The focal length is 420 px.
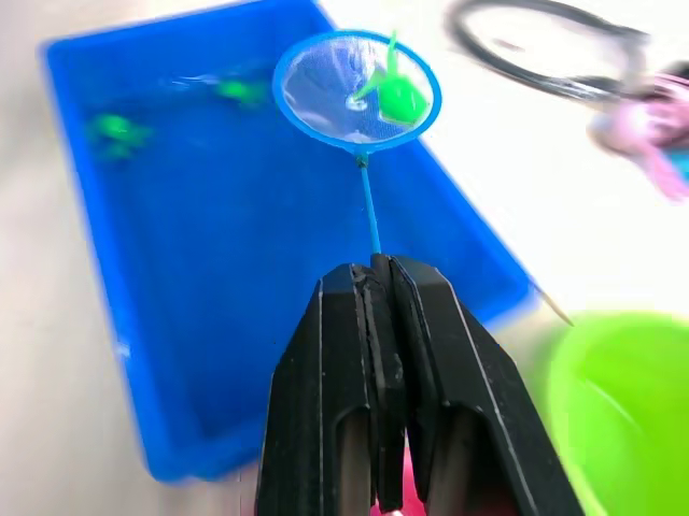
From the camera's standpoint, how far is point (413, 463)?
0.212 feet

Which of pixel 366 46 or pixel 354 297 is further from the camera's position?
pixel 366 46

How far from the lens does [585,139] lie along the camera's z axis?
380 millimetres

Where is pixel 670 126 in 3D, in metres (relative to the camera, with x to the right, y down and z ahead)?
(0.286, -0.113, 0.363)

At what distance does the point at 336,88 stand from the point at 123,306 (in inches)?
5.29

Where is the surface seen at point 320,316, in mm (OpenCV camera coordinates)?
(-4, 10, 68)

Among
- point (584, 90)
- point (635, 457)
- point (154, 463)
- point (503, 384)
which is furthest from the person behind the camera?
point (584, 90)

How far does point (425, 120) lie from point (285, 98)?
2.38 inches

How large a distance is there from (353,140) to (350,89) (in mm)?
26

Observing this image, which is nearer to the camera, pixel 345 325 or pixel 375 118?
pixel 345 325

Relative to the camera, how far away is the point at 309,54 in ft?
0.613

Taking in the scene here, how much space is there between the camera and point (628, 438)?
21.7 cm

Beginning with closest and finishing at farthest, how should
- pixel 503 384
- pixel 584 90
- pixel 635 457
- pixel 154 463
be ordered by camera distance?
pixel 503 384 < pixel 154 463 < pixel 635 457 < pixel 584 90

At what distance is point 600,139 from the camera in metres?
0.382

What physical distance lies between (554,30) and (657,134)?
0.609ft

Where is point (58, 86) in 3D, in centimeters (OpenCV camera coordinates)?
(-17.6, -10.4, 25.7)

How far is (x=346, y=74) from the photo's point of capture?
18.8cm

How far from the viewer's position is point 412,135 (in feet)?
0.598

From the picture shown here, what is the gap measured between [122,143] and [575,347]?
30.8 centimetres

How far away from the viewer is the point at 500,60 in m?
0.429

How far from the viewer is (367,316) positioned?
70 millimetres

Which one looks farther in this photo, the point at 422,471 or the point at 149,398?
the point at 149,398

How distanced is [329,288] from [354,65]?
0.148m
